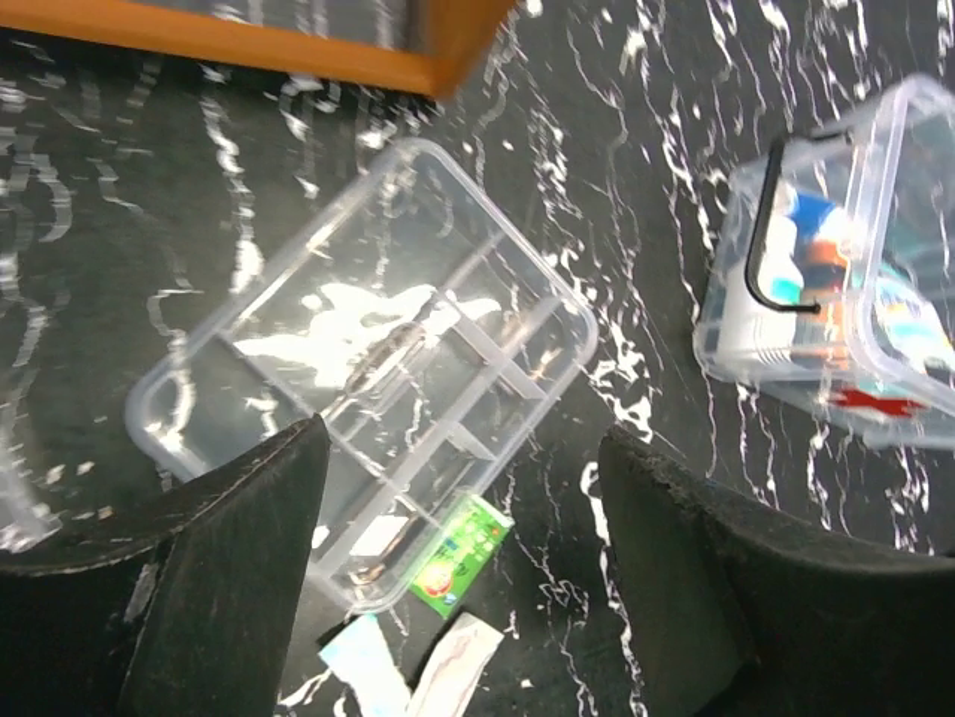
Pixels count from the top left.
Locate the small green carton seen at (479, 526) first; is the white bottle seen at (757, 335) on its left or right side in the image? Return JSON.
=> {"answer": "right"}
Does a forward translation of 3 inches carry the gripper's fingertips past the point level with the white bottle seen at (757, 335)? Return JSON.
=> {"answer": false}
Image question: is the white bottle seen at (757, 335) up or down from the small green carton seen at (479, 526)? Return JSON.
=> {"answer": "up"}
